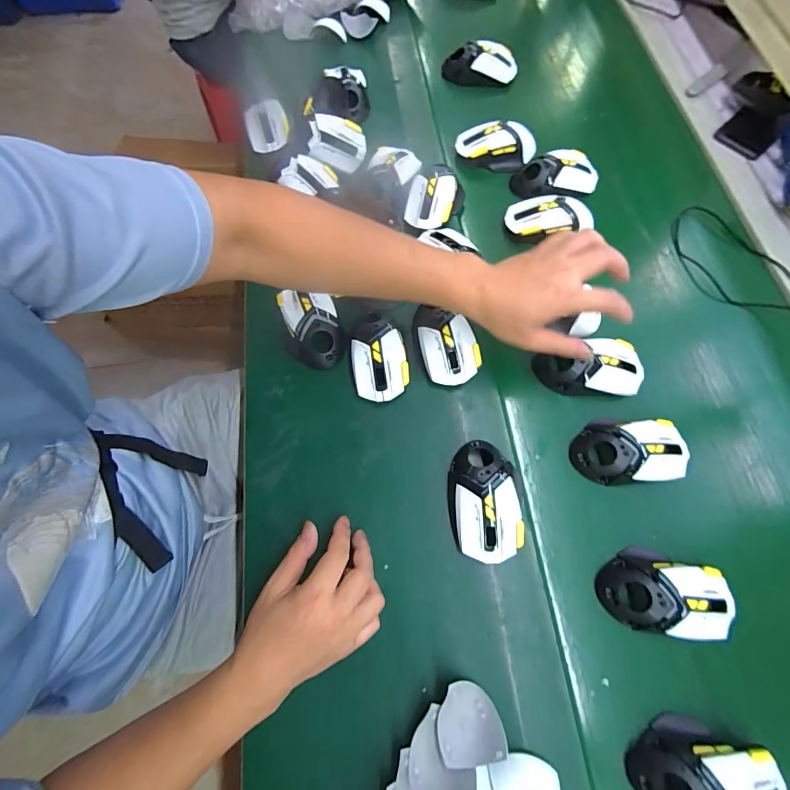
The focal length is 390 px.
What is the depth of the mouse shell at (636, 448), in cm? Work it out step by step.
Edges: (568, 454), (689, 449)
Actual size ~ 13.0 cm
Apparent size = sqrt((689 - 568)**2 + (454 - 449)**2) = 121 px
Distance from the camera = focal length * actual size / apparent size = 390 * 13.0 / 121 = 41.9 cm
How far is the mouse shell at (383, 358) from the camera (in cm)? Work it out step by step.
Edges: (371, 313), (386, 402)
Actual size ~ 10.4 cm
Apparent size = sqrt((386 - 371)**2 + (402 - 313)**2) = 90 px
Distance from the camera = focal length * actual size / apparent size = 390 * 10.4 / 90 = 45.1 cm
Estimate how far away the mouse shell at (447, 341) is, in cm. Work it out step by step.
Edges: (444, 310), (444, 386)
Actual size ~ 9.0 cm
Apparent size = 386 - 310 = 76 px
Distance from the camera = focal length * actual size / apparent size = 390 * 9.0 / 76 = 46.2 cm
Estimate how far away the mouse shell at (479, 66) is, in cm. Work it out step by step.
Edges: (441, 66), (517, 68)
Actual size ~ 12.5 cm
Apparent size = sqrt((517 - 441)**2 + (68 - 66)**2) = 76 px
Distance from the camera = focal length * actual size / apparent size = 390 * 12.5 / 76 = 64.1 cm
